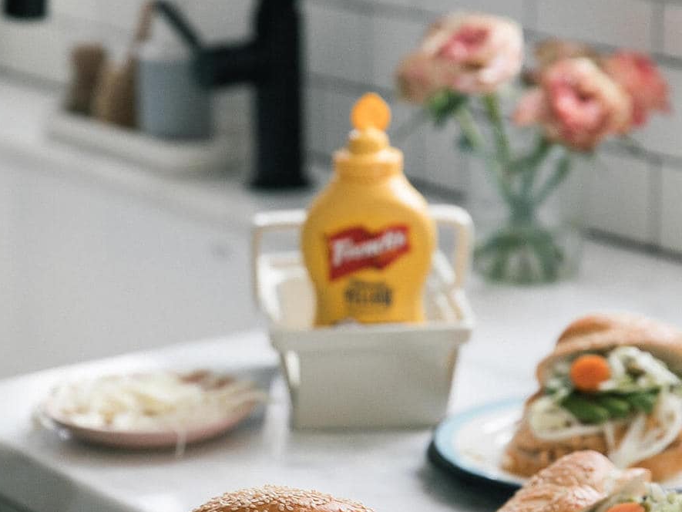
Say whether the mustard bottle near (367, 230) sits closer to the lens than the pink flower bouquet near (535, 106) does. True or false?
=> true
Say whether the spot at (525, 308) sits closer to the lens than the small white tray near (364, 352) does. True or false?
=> false
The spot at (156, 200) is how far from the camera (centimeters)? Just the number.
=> 216.3
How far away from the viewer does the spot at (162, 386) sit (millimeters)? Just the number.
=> 1584
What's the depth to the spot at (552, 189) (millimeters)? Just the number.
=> 1852
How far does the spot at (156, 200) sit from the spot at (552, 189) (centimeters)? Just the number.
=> 43.2
